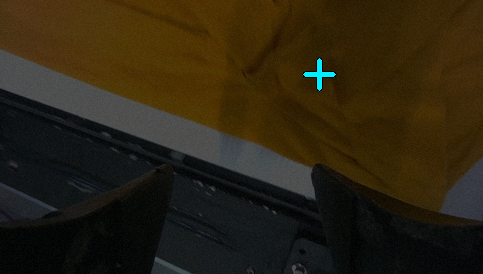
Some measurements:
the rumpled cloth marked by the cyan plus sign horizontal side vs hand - right
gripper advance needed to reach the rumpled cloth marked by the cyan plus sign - 8.0cm
